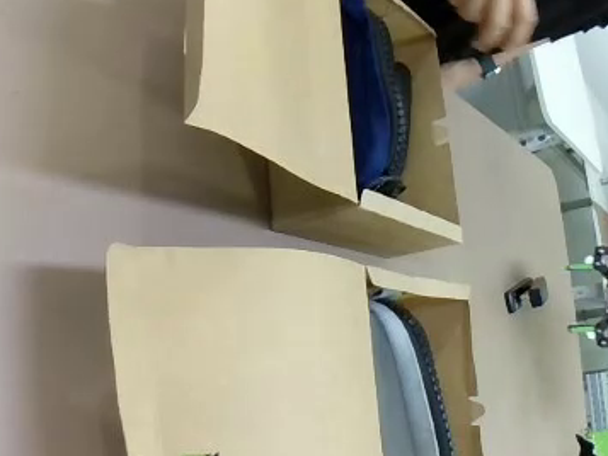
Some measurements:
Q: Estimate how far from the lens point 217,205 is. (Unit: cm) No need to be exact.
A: 46cm
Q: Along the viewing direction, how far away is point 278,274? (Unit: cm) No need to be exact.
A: 37cm
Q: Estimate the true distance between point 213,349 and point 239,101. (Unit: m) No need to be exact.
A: 0.14m
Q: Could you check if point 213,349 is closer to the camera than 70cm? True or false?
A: true
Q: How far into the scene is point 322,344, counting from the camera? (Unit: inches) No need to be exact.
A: 15in
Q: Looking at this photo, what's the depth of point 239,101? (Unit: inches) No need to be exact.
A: 14in
